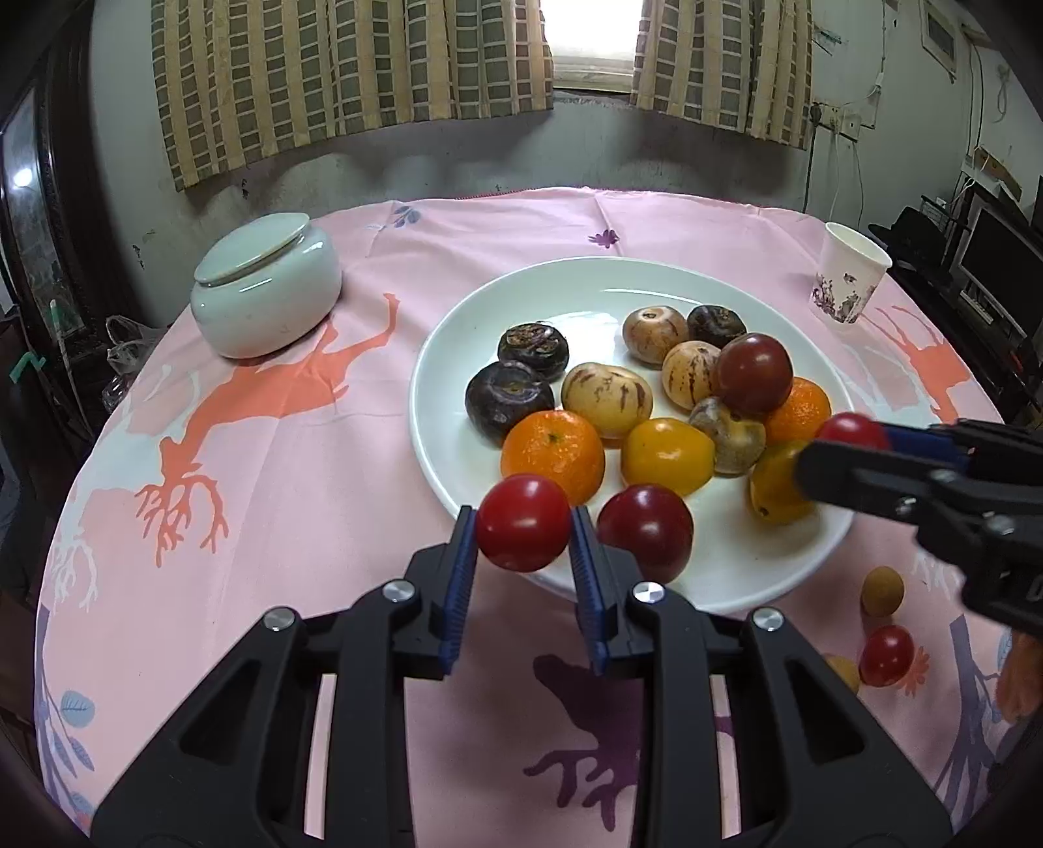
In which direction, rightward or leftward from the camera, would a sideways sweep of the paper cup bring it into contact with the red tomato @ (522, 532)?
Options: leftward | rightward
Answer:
leftward
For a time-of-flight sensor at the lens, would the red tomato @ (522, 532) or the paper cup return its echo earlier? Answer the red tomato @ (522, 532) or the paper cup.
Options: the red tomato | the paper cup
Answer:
the red tomato
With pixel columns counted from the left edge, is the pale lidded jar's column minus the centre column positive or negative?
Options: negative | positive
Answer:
negative
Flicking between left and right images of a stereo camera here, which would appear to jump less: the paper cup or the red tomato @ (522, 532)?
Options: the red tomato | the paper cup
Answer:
the paper cup
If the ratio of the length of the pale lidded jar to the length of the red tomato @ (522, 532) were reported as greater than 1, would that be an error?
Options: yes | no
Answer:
no
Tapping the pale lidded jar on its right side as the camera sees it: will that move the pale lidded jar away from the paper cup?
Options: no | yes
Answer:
yes
